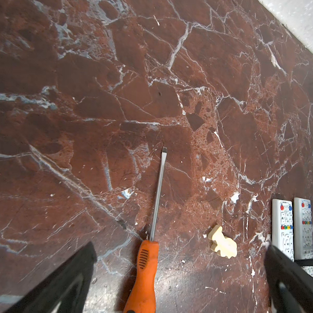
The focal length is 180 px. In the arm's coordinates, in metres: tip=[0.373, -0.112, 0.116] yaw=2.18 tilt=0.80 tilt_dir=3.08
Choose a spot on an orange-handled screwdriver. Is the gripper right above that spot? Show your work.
Orange-handled screwdriver: pixel (145, 265)
Spot straight below the gripper: (120, 221)
Gap right in the image ≈ 0.021 m
Gap up in the image ≈ -0.039 m
Image right, in the arm's axes = (cos(yaw), sin(yaw)) = (cos(2.18), sin(2.18)) = (-0.572, 0.820)
Image up, in the arm's axes = (-sin(yaw), cos(yaw)) = (-0.820, -0.572)
Move = gap right × image right + gap up × image up = 0.021 × (-0.572, 0.820) + (-0.039) × (-0.820, -0.572) = (0.020, 0.040) m
New position = tip + move = (0.373, -0.112) + (0.020, 0.040) = (0.393, -0.072) m
Length of the move = √(0.020² + 0.040²) = 0.045 m
Lined up (within 0.02 m)? 0.045 ≥ 0.02, so no
